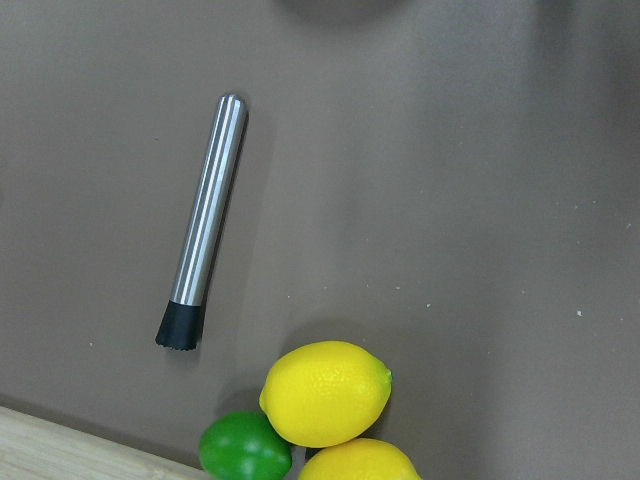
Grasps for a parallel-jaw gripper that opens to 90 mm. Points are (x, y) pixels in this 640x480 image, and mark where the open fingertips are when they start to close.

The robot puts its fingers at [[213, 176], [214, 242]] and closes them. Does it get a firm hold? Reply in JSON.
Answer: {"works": false, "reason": "too_narrow"}

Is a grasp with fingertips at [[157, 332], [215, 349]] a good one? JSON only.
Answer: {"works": false, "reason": "off_balance"}

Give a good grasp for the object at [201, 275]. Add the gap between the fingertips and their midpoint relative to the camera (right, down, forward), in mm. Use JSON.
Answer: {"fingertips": [[187, 216], [235, 226]], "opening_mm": 45, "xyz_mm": [-90, -14, 379]}

